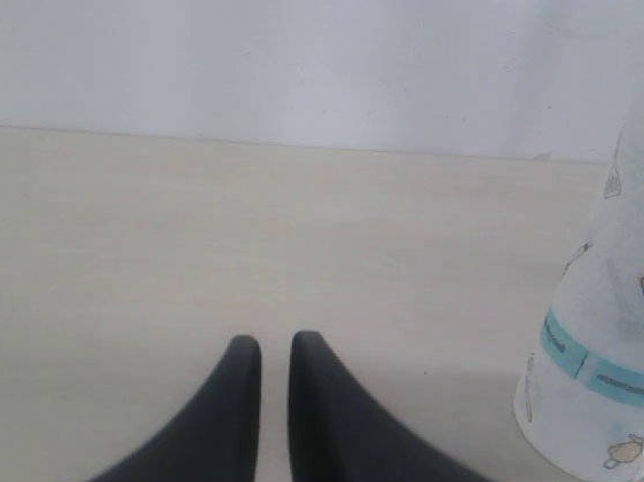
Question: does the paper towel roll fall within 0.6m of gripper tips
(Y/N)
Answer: Y

